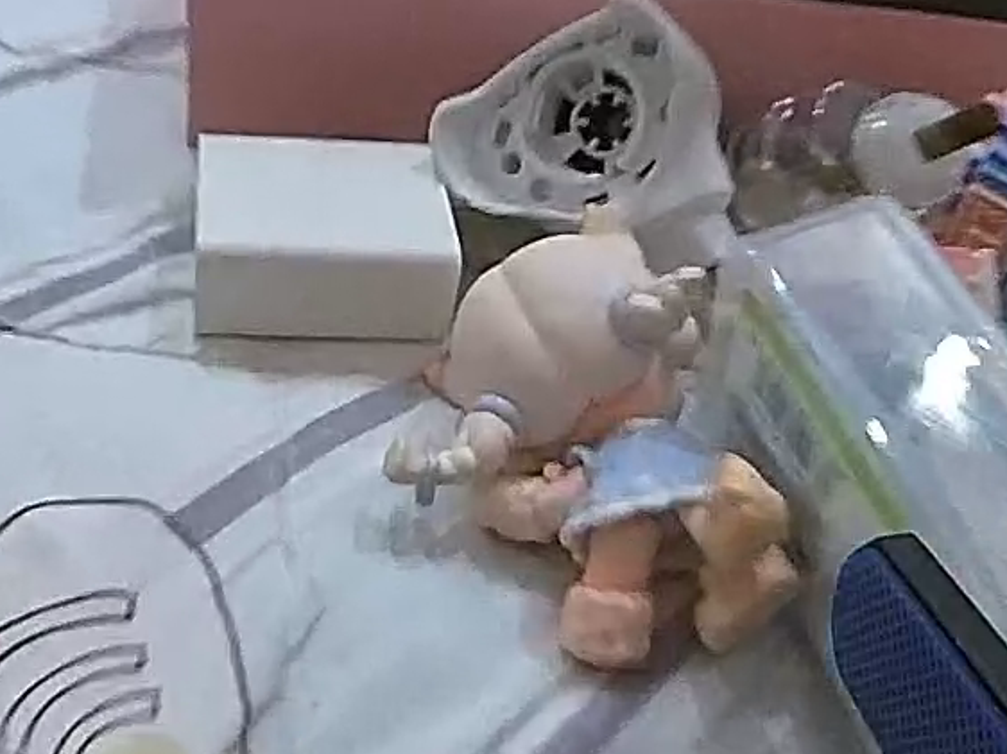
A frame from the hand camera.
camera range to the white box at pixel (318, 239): 20.3 centimeters
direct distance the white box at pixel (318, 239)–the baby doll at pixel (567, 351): 5.2 centimeters
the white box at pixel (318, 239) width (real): 4.8 centimeters
